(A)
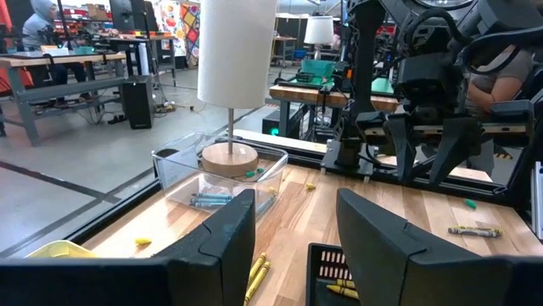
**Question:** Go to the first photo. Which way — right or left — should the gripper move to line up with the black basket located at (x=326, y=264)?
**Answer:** right

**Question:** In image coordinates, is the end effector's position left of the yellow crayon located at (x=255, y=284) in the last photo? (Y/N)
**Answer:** N

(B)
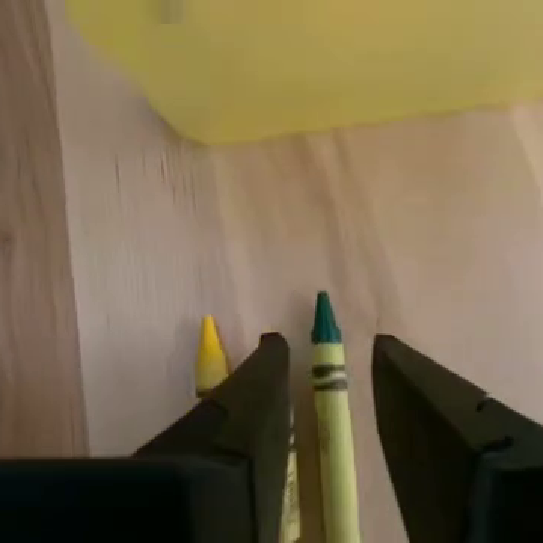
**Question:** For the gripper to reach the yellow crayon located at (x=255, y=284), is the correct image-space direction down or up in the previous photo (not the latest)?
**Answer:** down

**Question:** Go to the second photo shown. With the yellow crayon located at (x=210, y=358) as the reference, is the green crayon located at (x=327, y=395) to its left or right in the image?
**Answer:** right

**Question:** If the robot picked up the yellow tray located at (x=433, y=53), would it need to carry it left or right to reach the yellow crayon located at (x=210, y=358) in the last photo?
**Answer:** left

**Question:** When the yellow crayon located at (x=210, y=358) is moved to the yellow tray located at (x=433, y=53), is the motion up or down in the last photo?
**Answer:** up

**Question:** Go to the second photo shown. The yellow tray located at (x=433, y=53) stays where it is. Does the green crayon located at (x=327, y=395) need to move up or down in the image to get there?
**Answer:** up

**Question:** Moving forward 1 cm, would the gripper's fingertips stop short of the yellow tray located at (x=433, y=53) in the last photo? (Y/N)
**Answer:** Y

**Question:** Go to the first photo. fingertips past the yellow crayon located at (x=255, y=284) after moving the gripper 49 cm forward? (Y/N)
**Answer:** Y

